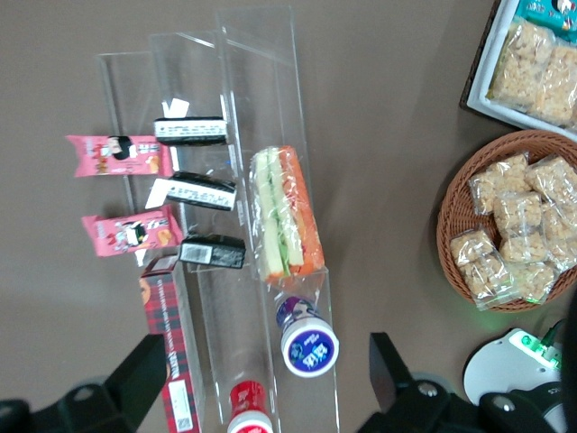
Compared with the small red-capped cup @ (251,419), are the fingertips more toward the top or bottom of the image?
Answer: Top
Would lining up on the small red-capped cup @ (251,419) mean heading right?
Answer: No
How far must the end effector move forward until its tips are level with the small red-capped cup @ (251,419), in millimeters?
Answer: 225 millimeters
